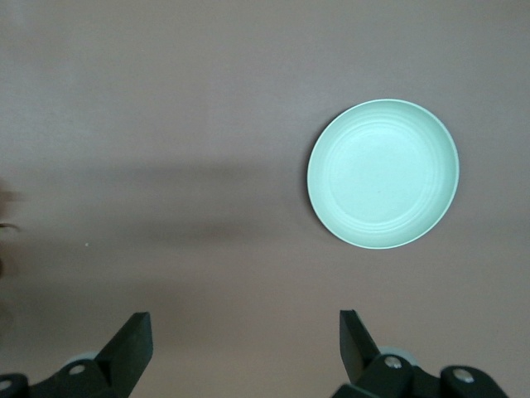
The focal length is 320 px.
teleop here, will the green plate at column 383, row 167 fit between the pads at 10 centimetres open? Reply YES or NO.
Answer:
NO
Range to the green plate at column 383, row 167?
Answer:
49.6 centimetres
